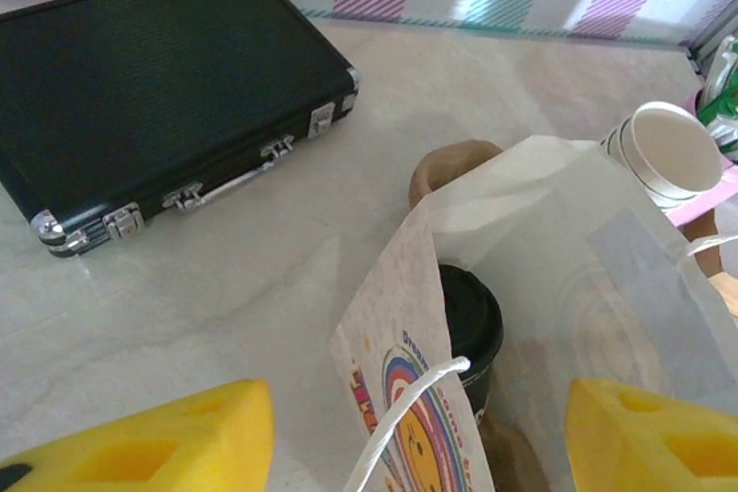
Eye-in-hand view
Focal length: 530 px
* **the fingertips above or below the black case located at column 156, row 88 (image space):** below
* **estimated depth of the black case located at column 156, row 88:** 435 millimeters
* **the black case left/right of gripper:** left
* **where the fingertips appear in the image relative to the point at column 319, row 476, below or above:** above
